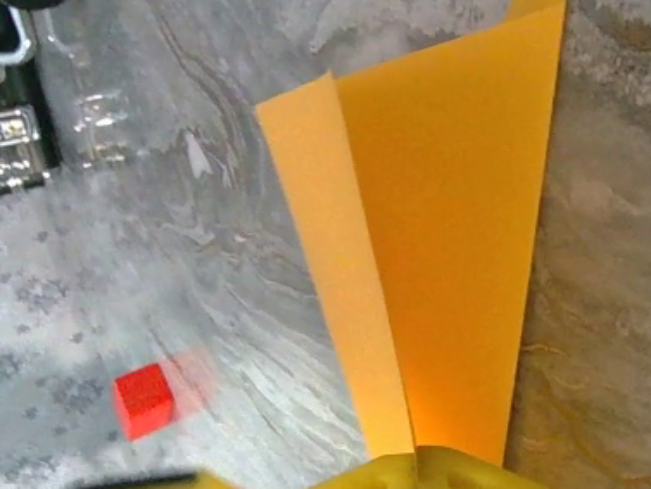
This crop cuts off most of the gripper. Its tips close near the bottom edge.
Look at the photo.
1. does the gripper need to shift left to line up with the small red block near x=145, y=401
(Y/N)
Y.
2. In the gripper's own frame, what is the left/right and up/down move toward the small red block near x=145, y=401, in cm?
Left: 17.0cm and down: 21.3cm.
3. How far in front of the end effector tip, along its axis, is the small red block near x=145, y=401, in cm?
27.5cm.
